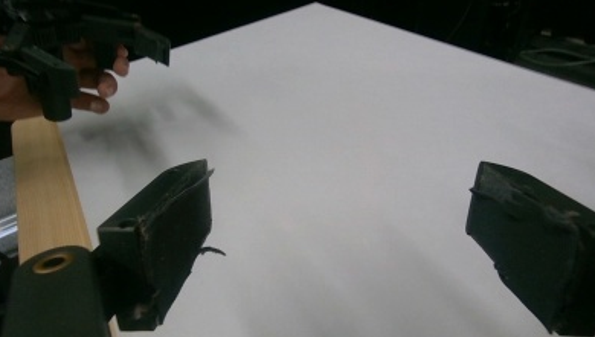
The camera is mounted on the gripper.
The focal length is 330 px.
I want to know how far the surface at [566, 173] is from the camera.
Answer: 27.3 centimeters.
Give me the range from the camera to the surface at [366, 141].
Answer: 33.0 centimeters.
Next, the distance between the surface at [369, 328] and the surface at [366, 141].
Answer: 18.2 centimeters.
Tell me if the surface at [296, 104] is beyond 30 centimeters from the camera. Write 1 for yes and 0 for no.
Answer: 1
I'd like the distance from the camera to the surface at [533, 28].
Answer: 187.0 centimeters.
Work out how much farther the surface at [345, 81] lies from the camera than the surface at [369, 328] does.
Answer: 22.4 centimeters.
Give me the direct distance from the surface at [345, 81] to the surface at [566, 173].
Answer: 25.2 centimeters.
